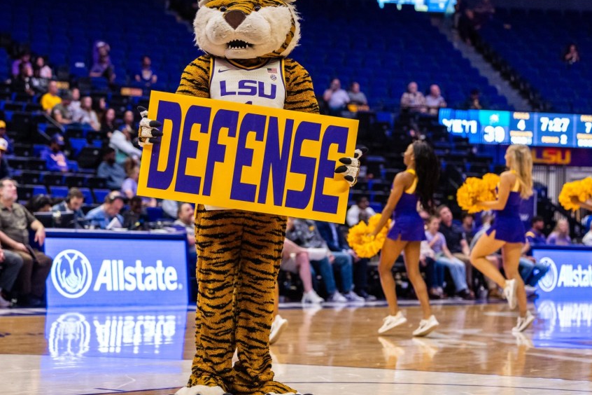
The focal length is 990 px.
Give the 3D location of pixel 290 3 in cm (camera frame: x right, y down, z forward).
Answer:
(-3, -96, 489)

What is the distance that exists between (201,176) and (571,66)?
20.8 meters

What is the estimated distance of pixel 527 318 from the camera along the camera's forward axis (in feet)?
29.4

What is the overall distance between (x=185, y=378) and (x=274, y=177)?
1.52 m

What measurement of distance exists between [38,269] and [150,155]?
19.5 feet

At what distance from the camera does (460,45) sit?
82.3ft

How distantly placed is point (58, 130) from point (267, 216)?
996 centimetres

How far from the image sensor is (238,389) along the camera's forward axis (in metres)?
4.40

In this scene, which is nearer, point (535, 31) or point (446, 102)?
point (446, 102)

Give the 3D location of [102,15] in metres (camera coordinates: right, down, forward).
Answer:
(-3.93, -3.69, 20.02)

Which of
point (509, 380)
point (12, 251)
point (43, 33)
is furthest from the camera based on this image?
point (43, 33)

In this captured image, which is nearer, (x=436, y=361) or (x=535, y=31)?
(x=436, y=361)

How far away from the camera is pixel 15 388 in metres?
4.81

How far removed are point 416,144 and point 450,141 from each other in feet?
36.5

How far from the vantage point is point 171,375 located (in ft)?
18.2

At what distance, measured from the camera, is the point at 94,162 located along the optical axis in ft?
44.8

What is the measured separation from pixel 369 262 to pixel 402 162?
14.7ft

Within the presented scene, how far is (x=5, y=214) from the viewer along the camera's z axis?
1014 centimetres

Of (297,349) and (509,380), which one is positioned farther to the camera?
(297,349)

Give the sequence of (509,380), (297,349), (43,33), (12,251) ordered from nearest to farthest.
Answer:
(509,380) → (297,349) → (12,251) → (43,33)

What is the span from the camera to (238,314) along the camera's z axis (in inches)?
177

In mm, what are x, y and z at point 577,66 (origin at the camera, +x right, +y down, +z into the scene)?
(6799, -3167, 23844)

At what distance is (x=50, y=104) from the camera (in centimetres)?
1454
